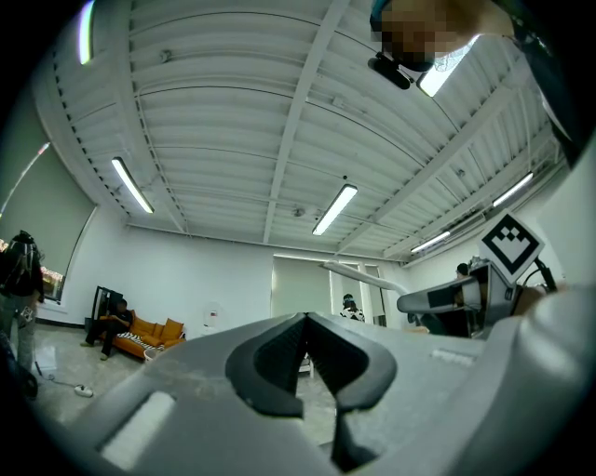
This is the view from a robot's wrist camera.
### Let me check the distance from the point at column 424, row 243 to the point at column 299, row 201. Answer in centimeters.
320.1

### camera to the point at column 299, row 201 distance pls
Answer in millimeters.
2134

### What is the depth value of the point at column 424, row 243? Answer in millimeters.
2779

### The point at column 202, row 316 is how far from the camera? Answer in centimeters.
208.6

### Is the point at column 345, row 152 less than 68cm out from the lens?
No.

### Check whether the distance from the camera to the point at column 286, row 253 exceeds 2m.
Yes.

